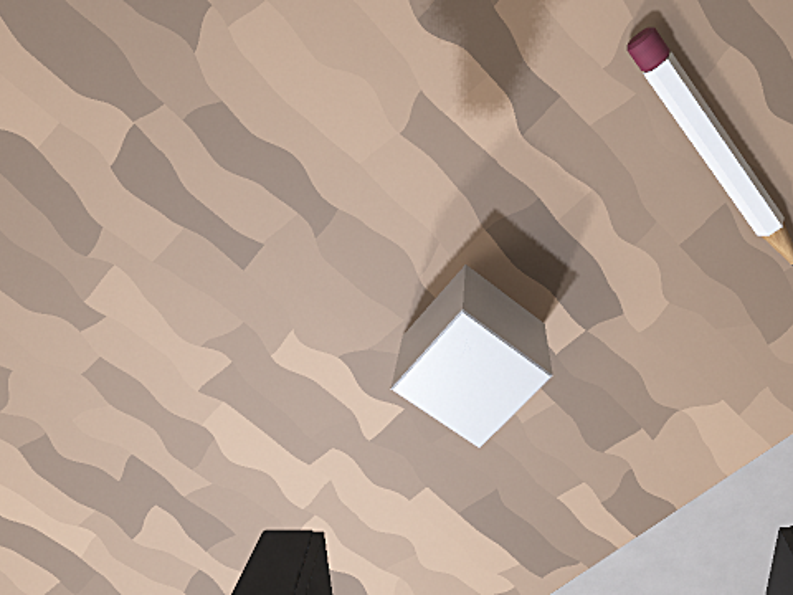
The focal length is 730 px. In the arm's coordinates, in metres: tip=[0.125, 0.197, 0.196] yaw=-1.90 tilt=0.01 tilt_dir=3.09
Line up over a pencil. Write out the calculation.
Pencil: pixel (711, 141)
Going straight down, the gripper lands at: (521, 296)
Offset right in the image ≈ 0.053 m
Offset up in the image ≈ 0.052 m
Image right, in the arm's axes = (cos(yaw), sin(yaw)) = (cos(-1.90), sin(-1.90)) = (-0.323, -0.946)
Image up, in the arm's axes = (-sin(yaw), cos(yaw)) = (0.946, -0.323)
Move = offset right × image right + offset up × image up = 0.053 × (-0.323, -0.946) + 0.052 × (0.946, -0.323) = (0.032, -0.067) m
New position = tip + move = (0.125, 0.197) + (0.032, -0.067) = (0.157, 0.130) m
Distance to move = √(0.032² + (-0.067)²) = 0.074 m
Lined up before moving (within 0.02 m)? 0.074 ≥ 0.02, so no
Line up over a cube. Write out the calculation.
Cube: pixel (473, 357)
Going straight down, the gripper lands at: (521, 296)
Offset right in the image ≈ -0.015 m
Offset up in the image ≈ -0.004 m
Image right, in the arm's axes = (cos(yaw), sin(yaw)) = (cos(-1.90), sin(-1.90)) = (-0.323, -0.946)
Image up, in the arm's axes = (-sin(yaw), cos(yaw)) = (0.946, -0.323)
Move = offset right × image right + offset up × image up = -0.015 × (-0.323, -0.946) + (-0.004) × (0.946, -0.323) = (0.001, 0.015) m
New position = tip + move = (0.125, 0.197) + (0.001, 0.015) = (0.126, 0.212) m
Distance to move = √(0.001² + 0.015²) = 0.015 m
Lined up before moving (within 0.02 m)? 0.015 < 0.02, so yes
